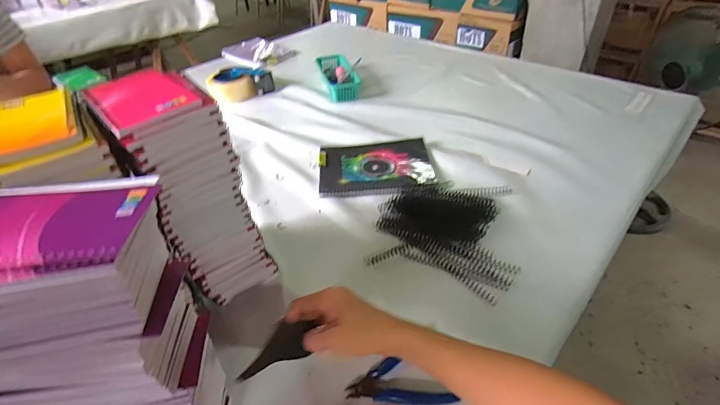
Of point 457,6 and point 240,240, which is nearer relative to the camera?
point 240,240

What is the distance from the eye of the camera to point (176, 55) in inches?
87.81

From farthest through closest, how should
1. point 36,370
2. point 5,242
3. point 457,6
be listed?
point 457,6, point 36,370, point 5,242

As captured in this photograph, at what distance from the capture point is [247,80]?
38.62 inches

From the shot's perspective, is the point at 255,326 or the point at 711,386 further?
the point at 711,386

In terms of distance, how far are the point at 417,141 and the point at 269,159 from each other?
30.1cm

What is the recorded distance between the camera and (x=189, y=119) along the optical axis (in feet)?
1.208

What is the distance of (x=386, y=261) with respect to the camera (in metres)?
0.553

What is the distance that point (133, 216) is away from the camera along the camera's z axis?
0.855 ft

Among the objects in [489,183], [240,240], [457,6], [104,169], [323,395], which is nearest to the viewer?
[104,169]

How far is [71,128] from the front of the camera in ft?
1.104

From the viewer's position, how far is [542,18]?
1.366 metres

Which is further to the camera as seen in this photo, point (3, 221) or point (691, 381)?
point (691, 381)

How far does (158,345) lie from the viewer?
0.300m

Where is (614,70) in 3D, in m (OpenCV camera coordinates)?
(1.296, -0.673, 1.942)

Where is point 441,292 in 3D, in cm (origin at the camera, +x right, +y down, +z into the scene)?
(10.7, 11.9, 50.4)

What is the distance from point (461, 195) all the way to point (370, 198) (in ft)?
0.495

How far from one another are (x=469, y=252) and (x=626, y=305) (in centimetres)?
109.9

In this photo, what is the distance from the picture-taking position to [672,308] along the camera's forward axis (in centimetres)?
130.0

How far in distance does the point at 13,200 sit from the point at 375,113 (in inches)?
28.50

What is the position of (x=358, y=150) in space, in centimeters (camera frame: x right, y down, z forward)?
(-0.3, -10.4, 76.4)

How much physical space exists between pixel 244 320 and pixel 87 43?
6.933 feet

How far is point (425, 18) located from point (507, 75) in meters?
0.886
